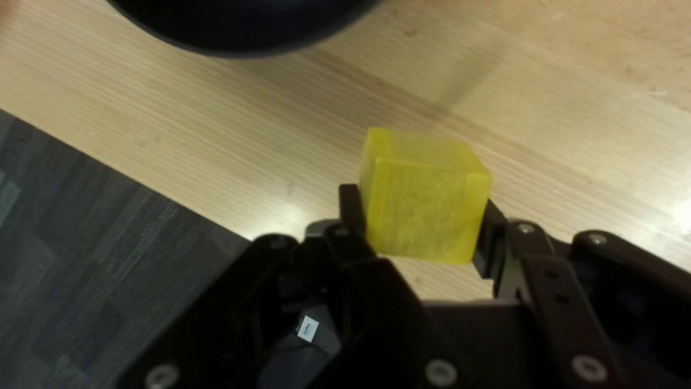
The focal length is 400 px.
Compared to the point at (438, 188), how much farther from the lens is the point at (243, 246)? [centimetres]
114.7
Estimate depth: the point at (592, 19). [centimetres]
17.9
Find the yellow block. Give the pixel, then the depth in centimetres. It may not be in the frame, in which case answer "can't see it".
(426, 207), 13.6 cm
